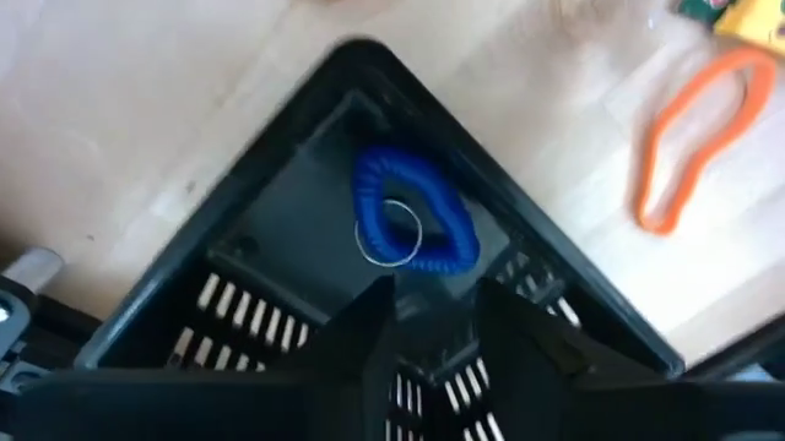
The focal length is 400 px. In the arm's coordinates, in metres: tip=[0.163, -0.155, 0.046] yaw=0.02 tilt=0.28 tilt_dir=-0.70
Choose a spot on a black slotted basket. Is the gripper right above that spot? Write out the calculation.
Black slotted basket: pixel (260, 268)
Where the gripper would land: (403, 228)
Error right in the picture ≈ -0.052 m
Error up in the picture ≈ -0.019 m
Picture right, in the arm's axes = (cos(yaw), sin(yaw)) = (cos(0.02), sin(0.02)) = (1.000, 0.020)
Picture up, in the arm's axes = (-sin(yaw), cos(yaw)) = (-0.020, 1.000)
Move = error right · picture right + error up · picture up = -0.052 · (1.000, 0.020) + (-0.019) · (-0.020, 1.000) = (-0.052, -0.020) m
Goal = tip + move = (0.163, -0.155) + (-0.052, -0.020) = (0.111, -0.175) m
Length of the move = √((-0.052)² + (-0.020)²) = 0.056 m
Lined up (within 0.02 m)? 0.056 ≥ 0.02, so no
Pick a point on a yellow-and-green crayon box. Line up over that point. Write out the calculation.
Yellow-and-green crayon box: pixel (758, 25)
Where the gripper would land: (403, 228)
Error right in the picture ≈ 0.107 m
Error up in the picture ≈ 0.063 m
Picture right, in the arm's axes = (cos(yaw), sin(yaw)) = (cos(0.02), sin(0.02)) = (1.000, 0.020)
Picture up, in the arm's axes = (-sin(yaw), cos(yaw)) = (-0.020, 1.000)
Move = error right · picture right + error up · picture up = 0.107 · (1.000, 0.020) + 0.063 · (-0.020, 1.000) = (0.106, 0.065) m
Goal = tip + move = (0.163, -0.155) + (0.106, 0.065) = (0.269, -0.090) m
Length of the move = √(0.106² + 0.065²) = 0.124 m
Lined up already (within 0.02 m)? 0.124 ≥ 0.02, so no
